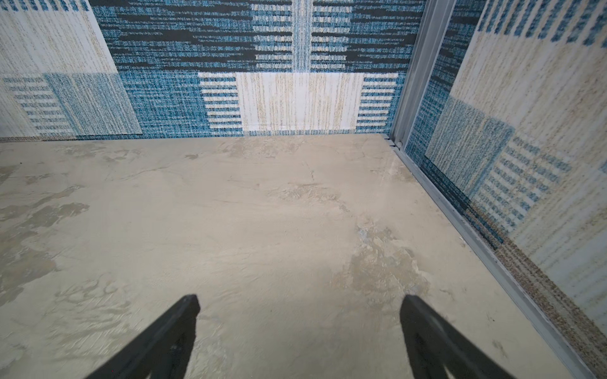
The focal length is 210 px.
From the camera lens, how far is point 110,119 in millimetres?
439

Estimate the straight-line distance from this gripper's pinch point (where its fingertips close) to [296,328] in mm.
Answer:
107

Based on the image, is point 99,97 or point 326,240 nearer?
point 326,240

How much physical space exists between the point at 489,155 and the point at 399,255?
0.201 metres

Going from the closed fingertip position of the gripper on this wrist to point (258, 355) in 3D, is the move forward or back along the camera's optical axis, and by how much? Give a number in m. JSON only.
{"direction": "forward", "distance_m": 0.073}

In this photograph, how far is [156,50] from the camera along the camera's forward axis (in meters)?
0.382

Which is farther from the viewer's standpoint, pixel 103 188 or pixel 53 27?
pixel 53 27

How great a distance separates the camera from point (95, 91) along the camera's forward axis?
0.408m

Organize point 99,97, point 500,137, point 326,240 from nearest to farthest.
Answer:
point 326,240 < point 500,137 < point 99,97

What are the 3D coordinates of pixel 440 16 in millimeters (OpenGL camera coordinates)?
(243, 277, -369)

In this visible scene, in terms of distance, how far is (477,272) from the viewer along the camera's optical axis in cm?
22.5

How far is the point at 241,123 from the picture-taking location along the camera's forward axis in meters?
0.470

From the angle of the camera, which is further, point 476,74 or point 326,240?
point 476,74

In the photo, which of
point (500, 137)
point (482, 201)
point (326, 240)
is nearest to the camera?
point (326, 240)

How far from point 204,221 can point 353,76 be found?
1.243 feet

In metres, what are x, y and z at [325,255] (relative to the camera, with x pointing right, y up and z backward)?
(0.028, -0.070, -0.238)

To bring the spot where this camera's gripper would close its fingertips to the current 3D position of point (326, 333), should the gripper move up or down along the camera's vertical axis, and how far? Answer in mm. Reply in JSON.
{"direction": "down", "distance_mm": 64}

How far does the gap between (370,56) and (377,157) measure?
0.192 metres

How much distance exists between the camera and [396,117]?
477 mm

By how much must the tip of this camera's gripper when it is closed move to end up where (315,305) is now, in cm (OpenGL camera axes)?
(1.4, -5.1, -10.2)

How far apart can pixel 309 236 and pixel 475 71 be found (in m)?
0.334

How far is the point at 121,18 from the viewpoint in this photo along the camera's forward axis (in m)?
0.353

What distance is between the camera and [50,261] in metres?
0.224

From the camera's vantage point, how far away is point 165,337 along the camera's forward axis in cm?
7.3

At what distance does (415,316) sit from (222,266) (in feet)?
0.630

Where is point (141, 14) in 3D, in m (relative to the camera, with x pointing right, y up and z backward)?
(-0.265, 0.269, -0.353)

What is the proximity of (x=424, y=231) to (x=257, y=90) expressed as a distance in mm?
378
